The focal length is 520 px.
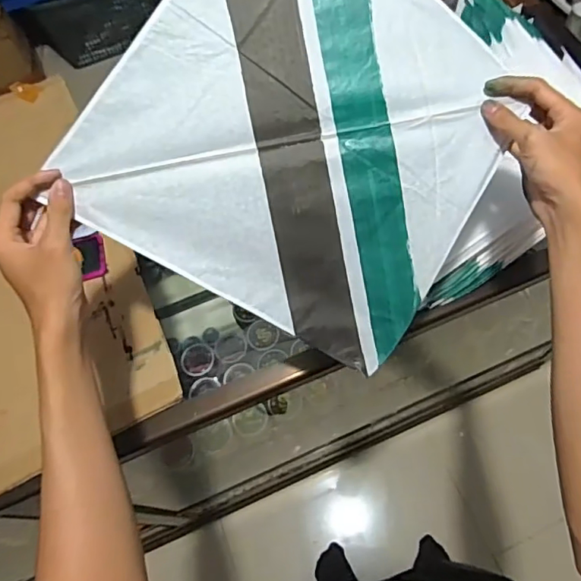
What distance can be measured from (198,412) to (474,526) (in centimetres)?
109.5

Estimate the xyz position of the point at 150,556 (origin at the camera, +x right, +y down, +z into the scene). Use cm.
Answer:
(-33.7, 64.3, 136.0)

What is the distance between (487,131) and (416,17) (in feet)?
0.404

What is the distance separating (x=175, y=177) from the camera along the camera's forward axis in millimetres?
469

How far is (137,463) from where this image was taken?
3.657 feet

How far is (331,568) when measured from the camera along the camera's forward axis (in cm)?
137.4

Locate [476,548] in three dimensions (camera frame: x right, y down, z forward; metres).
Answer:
(0.493, 0.668, 1.405)

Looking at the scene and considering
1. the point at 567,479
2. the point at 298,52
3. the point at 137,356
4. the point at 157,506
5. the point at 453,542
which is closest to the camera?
the point at 567,479

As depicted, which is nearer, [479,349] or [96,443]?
[96,443]

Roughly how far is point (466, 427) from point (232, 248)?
1.200m

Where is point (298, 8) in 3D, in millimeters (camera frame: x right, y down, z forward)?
(8, -251, 441)

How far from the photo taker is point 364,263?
1.644ft

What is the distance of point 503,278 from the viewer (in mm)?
646

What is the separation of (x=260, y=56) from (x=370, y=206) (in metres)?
0.169

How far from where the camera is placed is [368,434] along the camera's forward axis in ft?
4.278

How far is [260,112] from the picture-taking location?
1.509ft

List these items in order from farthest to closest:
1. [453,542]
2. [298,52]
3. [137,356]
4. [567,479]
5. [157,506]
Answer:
[453,542]
[157,506]
[137,356]
[298,52]
[567,479]

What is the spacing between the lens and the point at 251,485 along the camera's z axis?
1307 millimetres

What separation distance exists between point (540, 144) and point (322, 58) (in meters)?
0.203

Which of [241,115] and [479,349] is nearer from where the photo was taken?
[241,115]

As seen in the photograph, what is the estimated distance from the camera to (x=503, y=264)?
0.651 metres

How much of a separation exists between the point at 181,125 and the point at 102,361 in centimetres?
33.9

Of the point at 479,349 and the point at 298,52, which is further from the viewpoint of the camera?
the point at 479,349
